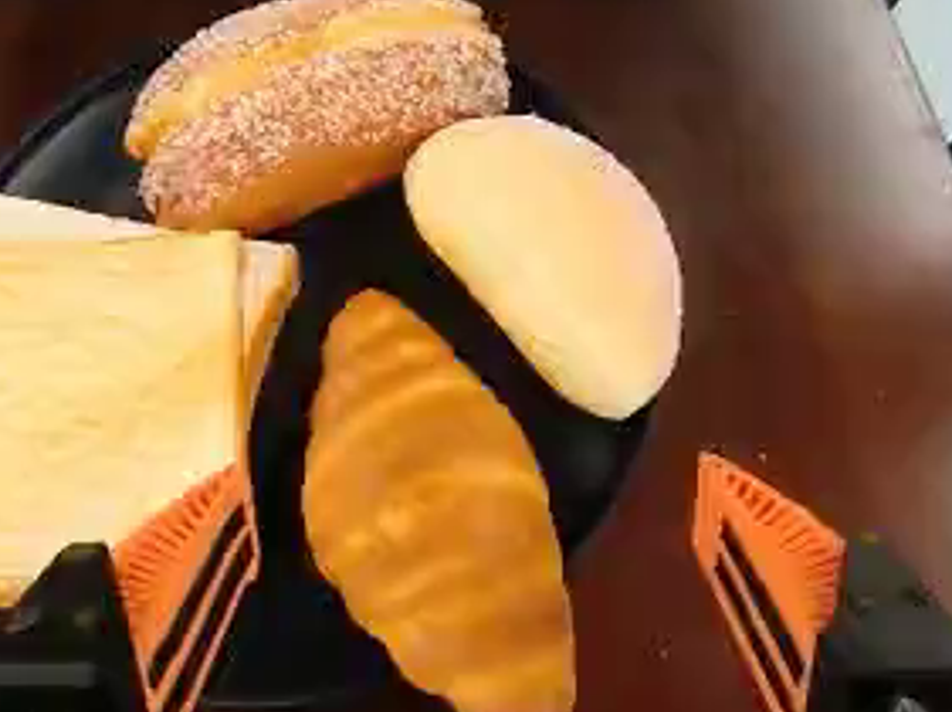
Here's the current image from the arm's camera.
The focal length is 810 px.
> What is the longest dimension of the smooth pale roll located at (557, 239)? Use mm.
102
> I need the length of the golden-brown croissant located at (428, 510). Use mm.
109
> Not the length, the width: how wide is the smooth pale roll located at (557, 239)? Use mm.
62
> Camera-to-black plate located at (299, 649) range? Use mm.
241
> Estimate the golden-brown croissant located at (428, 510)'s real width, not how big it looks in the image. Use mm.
65
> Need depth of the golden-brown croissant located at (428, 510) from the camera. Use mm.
211
